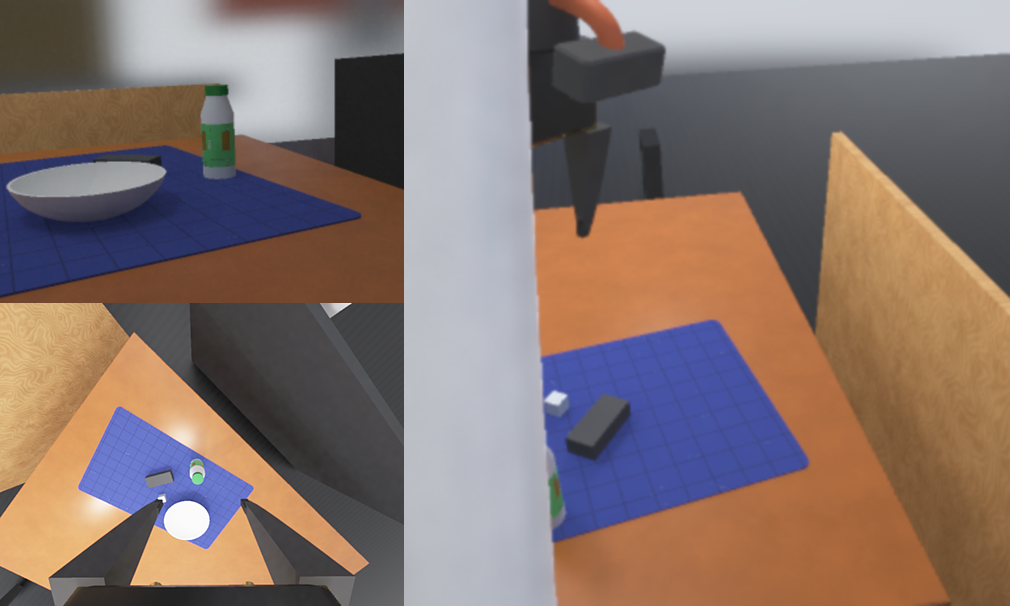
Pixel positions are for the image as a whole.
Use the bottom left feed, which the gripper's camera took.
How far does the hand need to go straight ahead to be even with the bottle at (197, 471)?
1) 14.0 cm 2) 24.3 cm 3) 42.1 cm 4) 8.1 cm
2

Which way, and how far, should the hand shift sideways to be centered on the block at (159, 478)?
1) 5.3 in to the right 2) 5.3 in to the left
2

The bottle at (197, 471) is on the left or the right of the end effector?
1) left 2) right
1

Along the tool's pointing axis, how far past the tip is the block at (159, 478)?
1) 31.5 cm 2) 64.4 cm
1

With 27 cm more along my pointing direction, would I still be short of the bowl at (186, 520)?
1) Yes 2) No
1

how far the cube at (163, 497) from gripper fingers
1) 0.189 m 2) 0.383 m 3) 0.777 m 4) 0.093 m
2

